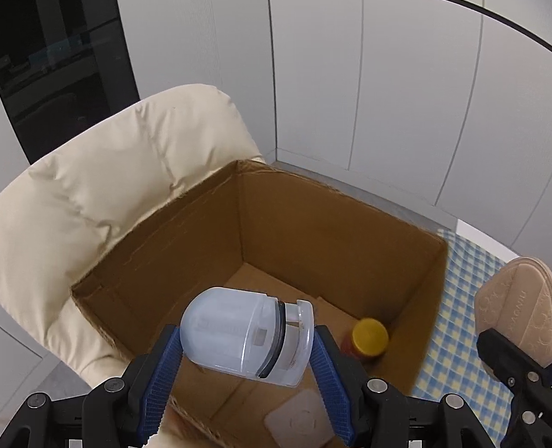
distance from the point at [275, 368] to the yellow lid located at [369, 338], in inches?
It's about 11.7in.
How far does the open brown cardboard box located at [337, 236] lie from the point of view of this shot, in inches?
Close to 14.3in.
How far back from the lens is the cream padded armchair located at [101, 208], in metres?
Somewhere near 0.347m.
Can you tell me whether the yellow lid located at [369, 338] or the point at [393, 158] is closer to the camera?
Pretty sure it's the yellow lid located at [369, 338].
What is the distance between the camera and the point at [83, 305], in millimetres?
It's about 215mm away.
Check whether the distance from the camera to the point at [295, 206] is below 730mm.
Yep
